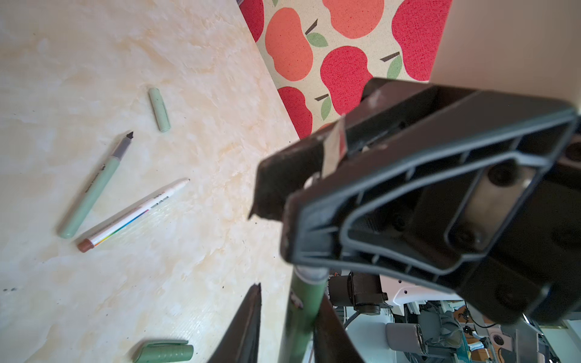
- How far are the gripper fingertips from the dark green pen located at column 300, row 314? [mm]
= 25
